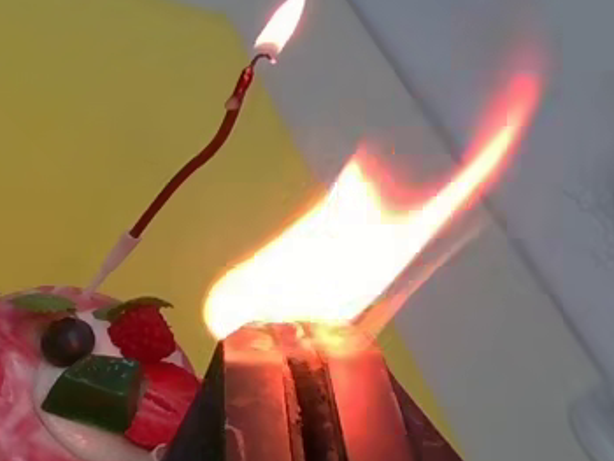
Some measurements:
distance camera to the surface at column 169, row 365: 197 mm
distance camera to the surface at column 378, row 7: 825 mm
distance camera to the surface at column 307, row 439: 73 mm
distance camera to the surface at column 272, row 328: 91 mm
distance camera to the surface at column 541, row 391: 542 mm
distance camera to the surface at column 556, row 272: 665 mm
